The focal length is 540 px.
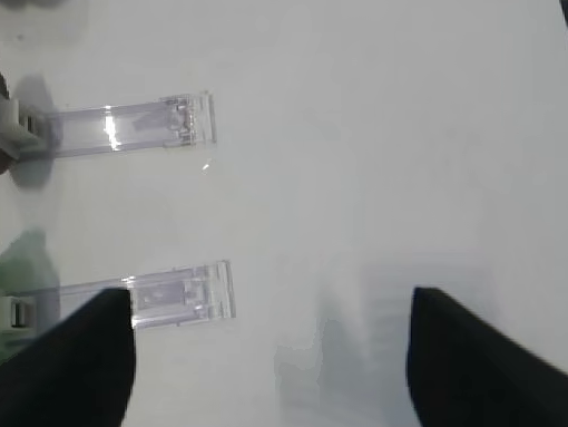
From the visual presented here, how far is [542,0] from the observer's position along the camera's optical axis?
424 mm

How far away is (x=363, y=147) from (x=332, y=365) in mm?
153

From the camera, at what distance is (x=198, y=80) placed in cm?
40.4

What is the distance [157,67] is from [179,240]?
0.441ft

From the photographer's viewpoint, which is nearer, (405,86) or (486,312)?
(486,312)

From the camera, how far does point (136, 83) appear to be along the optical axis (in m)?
0.403

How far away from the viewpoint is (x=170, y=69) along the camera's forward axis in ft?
1.334

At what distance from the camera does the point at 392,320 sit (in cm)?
36.1

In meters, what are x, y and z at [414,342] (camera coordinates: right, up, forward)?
(0.028, -0.028, 0.117)

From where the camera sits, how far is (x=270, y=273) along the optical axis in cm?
36.7

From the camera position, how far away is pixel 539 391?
0.256ft

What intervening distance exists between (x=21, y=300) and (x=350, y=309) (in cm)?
21.0

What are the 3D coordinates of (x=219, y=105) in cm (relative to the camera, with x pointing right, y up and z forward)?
(-4.7, 8.0, 40.0)

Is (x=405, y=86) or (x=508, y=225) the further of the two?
(x=405, y=86)

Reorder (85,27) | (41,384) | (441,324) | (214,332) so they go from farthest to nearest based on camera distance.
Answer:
1. (85,27)
2. (214,332)
3. (441,324)
4. (41,384)

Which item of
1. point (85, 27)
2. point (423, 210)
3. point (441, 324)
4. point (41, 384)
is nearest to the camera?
point (41, 384)

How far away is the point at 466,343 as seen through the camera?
0.093 metres

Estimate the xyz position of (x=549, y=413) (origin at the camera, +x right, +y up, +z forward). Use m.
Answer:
(0.034, -0.026, 0.072)

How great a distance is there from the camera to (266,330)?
357 millimetres

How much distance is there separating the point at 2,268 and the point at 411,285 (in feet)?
0.904

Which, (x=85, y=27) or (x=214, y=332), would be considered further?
(x=85, y=27)

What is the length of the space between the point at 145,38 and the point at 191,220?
0.148 meters

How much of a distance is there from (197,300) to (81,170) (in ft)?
0.414
